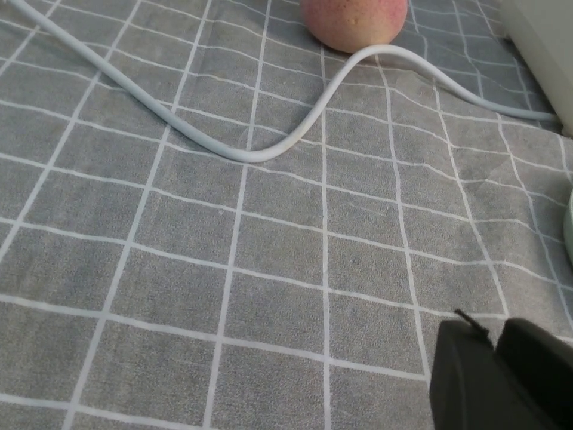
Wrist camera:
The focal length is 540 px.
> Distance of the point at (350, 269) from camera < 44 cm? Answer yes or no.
Yes.
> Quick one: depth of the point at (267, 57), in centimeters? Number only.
38.7
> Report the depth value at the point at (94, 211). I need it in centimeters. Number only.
24.0
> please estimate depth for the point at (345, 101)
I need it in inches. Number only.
14.8
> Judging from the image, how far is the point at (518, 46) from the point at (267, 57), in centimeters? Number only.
27.3
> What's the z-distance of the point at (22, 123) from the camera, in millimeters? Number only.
261
